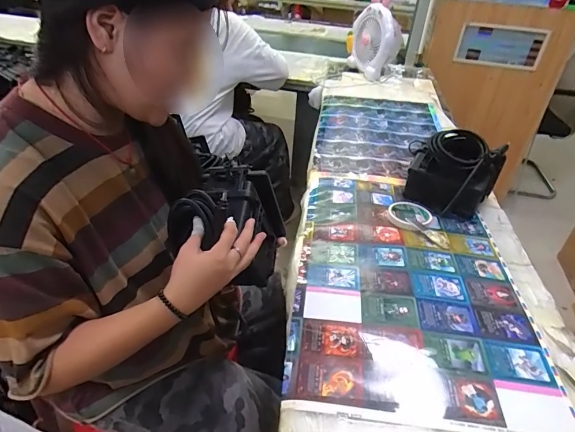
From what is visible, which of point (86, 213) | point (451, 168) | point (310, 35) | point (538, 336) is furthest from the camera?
point (310, 35)

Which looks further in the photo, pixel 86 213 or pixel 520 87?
pixel 520 87

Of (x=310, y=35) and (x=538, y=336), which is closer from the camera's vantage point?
(x=538, y=336)

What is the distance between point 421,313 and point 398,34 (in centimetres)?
115.3

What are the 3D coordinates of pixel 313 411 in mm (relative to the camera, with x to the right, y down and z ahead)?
(33, 251, 502)

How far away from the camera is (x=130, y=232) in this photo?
54.4cm

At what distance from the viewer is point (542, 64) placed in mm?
1678

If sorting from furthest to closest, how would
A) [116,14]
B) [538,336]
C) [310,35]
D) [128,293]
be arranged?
[310,35], [538,336], [128,293], [116,14]

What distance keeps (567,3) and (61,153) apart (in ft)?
6.251

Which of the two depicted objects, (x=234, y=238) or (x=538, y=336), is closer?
(x=234, y=238)

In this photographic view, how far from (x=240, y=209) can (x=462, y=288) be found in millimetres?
403

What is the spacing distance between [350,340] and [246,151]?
1.129 metres

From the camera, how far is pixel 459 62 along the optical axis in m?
1.772

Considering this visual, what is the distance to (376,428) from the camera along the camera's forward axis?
1.601 ft

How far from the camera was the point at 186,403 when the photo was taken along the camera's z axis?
2.105 ft

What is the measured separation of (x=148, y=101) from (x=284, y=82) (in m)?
1.150

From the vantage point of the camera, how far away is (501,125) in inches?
71.76

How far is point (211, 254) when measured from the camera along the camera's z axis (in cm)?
49.1

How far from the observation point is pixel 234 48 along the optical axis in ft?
4.680

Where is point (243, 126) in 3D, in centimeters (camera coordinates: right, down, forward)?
(-17.8, -35.9, 157.5)

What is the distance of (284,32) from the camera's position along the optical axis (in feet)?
7.320

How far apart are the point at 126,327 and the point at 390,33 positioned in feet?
4.430

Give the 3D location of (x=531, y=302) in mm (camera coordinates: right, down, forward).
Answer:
(408, 145, 655)
